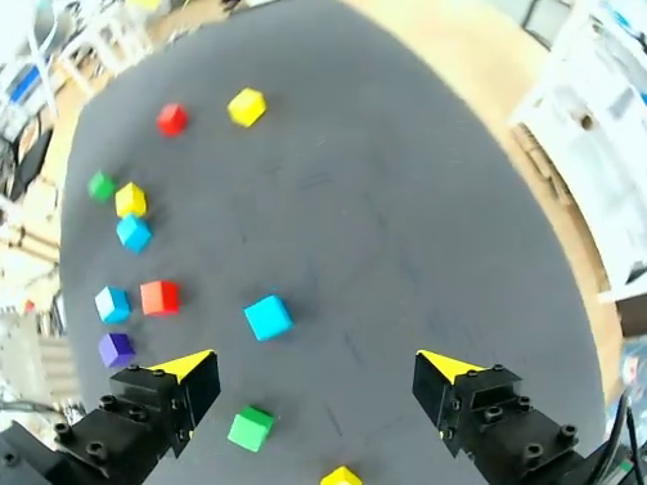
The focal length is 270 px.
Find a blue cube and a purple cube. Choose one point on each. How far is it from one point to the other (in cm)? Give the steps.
Blue cube: pixel (268, 317), depth ≈ 22.6 cm
Purple cube: pixel (116, 349), depth ≈ 22.1 cm
Difference in the image plane ≈ 18.7 cm
Depth difference = 22.6 - 22.1 = 0.5 cm
Straight-line distance = √(difference in the image plane² + depth difference²) = √(18.7² + 0.5²) = 18.7 cm
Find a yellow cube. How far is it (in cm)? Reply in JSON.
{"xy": [247, 107], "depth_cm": 29.0}
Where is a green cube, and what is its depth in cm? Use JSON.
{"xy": [254, 423], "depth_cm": 20.2}
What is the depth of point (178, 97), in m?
0.34
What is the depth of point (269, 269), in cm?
26.7
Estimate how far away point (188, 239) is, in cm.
28.0
